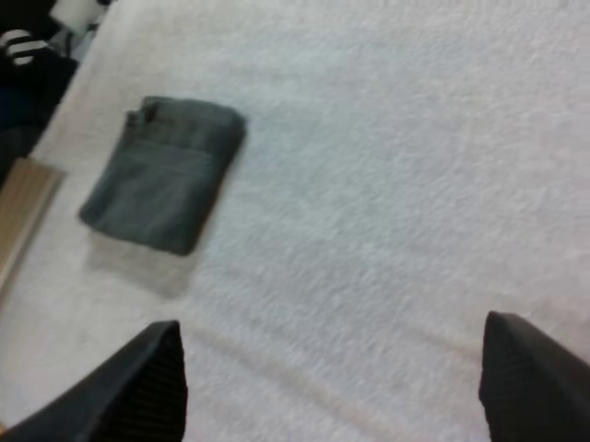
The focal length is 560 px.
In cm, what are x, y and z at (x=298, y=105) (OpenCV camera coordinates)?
(-0.3, -10.6, 47.8)

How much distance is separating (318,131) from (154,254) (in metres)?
0.188

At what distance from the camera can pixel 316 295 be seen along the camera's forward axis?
16.31 inches

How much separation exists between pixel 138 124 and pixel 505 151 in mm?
342

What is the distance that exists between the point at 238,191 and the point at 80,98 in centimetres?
29.8

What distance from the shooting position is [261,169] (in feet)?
1.576

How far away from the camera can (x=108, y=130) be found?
61.1 cm

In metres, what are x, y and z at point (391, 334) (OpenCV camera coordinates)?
(0.060, 0.071, 0.378)

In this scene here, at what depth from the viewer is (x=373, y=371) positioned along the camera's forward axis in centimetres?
37.5

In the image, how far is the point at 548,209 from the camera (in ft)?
1.179

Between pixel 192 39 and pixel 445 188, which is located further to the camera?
pixel 192 39

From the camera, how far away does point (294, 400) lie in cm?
39.5

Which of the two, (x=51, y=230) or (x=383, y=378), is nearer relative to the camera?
(x=383, y=378)

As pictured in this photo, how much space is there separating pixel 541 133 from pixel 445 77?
84mm

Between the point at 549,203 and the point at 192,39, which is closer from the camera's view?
the point at 549,203

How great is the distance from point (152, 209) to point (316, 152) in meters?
0.161

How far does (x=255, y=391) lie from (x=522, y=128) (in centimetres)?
26.4

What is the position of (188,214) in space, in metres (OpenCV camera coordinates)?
(-0.099, -0.013, 0.491)

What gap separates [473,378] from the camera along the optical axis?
13.39 inches

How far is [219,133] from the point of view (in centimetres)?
49.6

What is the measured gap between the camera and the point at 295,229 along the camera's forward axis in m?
0.442
